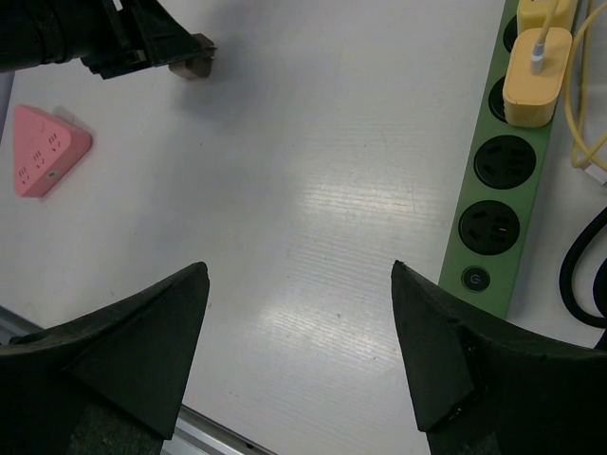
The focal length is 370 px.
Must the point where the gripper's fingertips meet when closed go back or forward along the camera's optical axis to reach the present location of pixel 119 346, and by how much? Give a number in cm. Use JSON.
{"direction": "back", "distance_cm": 6.7}

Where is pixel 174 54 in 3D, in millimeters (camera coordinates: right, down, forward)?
(-136, -171, 369)

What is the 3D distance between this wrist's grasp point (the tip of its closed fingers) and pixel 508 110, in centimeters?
16.5

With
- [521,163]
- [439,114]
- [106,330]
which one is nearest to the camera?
[106,330]

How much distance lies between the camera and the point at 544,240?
0.253m

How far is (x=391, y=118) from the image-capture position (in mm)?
318

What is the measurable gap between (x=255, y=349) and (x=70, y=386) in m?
0.303

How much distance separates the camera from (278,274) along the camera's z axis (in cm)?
35.3

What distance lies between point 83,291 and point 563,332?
535 mm

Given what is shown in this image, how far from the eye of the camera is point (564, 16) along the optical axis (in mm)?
199

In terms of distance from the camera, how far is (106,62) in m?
0.347

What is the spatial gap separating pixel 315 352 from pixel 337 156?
0.574ft

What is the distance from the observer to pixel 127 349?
8.6 centimetres

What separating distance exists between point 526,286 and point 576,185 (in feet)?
0.248

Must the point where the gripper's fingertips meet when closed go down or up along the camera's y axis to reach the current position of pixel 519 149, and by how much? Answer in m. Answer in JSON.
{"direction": "up", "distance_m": 0.068}

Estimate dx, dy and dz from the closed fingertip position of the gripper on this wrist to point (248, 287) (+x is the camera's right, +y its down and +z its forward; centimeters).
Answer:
(-5.7, 4.3, 21.9)

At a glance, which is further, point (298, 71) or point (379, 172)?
point (298, 71)

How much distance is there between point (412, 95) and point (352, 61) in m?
0.070

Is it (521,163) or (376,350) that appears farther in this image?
(376,350)

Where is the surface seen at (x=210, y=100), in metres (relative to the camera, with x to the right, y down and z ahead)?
(-0.115, -0.143, 0.422)

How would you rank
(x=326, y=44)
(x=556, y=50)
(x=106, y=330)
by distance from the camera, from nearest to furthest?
1. (x=106, y=330)
2. (x=556, y=50)
3. (x=326, y=44)

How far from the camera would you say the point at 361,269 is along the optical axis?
1.033ft

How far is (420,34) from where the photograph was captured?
31.3cm

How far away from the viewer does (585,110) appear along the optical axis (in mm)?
252

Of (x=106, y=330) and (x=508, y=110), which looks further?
(x=508, y=110)

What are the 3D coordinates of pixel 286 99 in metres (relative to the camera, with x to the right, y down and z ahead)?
(-0.024, -0.126, 0.371)

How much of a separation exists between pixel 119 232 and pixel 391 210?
13.90 inches
